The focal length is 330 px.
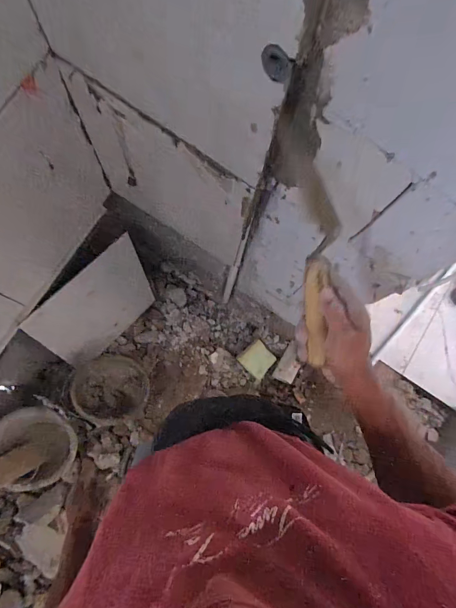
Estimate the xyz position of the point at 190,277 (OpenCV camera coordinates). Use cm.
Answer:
(-15.0, -8.1, 146.3)

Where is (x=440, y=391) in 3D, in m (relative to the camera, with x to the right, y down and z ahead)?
(0.899, 0.383, 1.301)

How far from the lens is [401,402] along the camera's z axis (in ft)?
4.182

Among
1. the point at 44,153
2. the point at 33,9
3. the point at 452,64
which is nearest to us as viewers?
the point at 452,64

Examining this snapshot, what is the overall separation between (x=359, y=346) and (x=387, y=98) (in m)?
0.269

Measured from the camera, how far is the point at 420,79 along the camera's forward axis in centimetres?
36.7

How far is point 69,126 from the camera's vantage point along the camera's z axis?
31.53 inches

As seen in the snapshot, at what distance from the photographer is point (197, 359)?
1.355m

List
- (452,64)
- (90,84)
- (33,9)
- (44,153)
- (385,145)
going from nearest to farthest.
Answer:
(452,64) < (385,145) < (33,9) < (90,84) < (44,153)

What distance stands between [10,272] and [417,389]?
143.9 cm

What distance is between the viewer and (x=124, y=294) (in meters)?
1.254

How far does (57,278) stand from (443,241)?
933 millimetres

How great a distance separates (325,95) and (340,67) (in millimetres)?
37

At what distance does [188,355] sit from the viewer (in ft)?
4.437

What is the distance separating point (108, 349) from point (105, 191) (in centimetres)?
60.6

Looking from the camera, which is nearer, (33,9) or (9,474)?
(33,9)

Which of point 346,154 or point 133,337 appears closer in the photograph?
point 346,154

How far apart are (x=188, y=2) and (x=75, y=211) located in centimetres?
50.4

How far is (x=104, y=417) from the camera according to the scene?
116.8 cm

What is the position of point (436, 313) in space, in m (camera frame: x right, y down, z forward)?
(0.879, 0.061, 1.355)

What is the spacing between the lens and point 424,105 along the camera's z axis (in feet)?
1.255

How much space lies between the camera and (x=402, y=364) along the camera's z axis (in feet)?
4.261

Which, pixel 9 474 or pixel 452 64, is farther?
pixel 9 474
